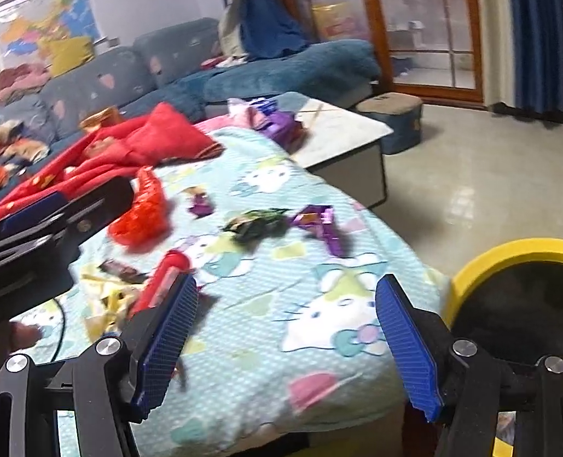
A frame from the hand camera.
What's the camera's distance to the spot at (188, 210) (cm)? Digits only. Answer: 44.9
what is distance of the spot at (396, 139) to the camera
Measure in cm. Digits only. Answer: 156.1
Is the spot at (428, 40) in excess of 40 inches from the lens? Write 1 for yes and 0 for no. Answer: 1
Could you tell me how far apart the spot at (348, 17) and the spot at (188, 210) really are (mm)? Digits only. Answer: 2484
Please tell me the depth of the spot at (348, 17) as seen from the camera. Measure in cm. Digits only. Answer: 221.6
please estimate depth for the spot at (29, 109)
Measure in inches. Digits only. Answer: 75.1
